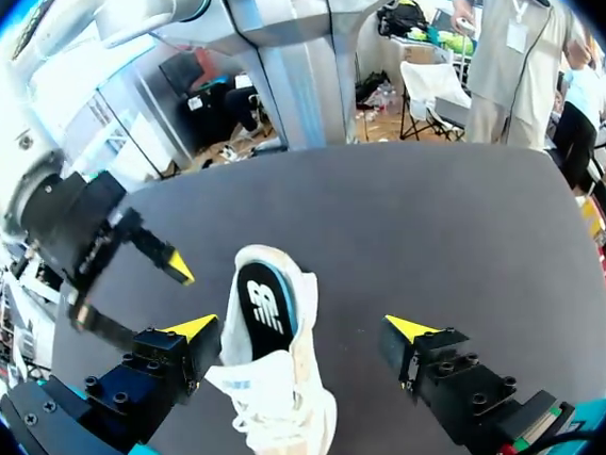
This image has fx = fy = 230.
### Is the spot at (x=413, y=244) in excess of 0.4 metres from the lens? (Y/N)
N

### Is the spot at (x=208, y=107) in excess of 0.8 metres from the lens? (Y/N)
Y

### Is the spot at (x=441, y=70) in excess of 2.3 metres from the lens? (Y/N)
N

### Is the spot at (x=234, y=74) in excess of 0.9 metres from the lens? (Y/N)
Y

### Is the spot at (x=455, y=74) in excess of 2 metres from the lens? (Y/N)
N

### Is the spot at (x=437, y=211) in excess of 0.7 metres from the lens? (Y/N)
N

